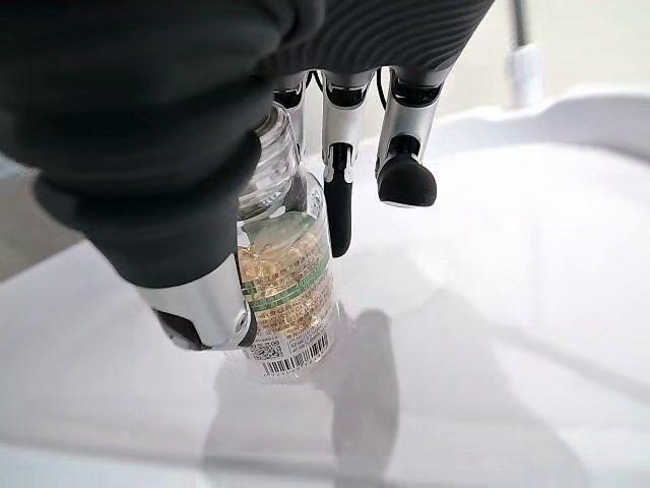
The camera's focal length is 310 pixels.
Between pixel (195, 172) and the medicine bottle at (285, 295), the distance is 6.8 cm.
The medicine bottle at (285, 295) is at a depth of 11.5 cm.
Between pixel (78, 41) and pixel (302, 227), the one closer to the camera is pixel (78, 41).
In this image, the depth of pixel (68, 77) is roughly 4.2 cm.
